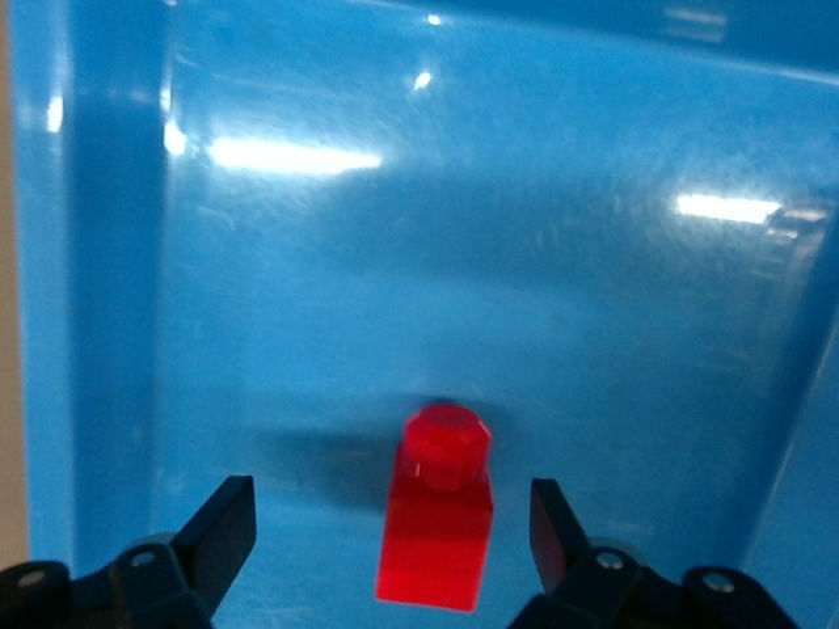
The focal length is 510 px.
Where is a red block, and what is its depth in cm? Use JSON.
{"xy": [438, 523], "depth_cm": 14.3}
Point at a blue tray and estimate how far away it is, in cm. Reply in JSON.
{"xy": [310, 219], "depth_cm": 15.7}
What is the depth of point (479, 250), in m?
0.16
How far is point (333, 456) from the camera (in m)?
0.18
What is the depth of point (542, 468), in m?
0.18
